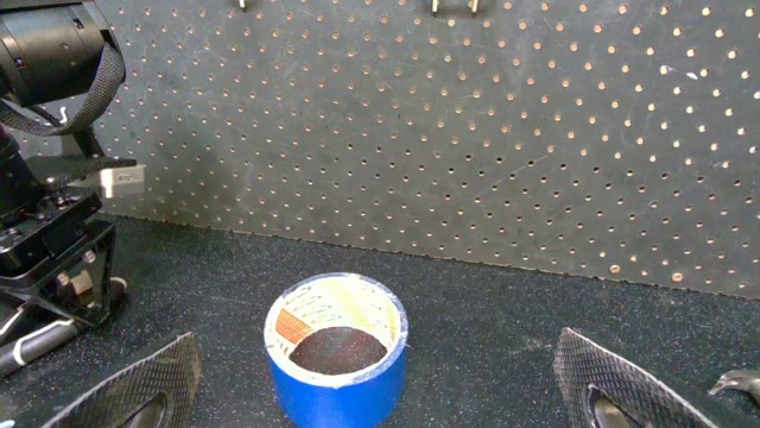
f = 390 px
Pushed sideways the short way to the frame's border, which border does the pegboard at (524,134) hit, right or left?

Right.

Which side of the image centre has room free of the pegboard at (524,134), right or left?

Left.

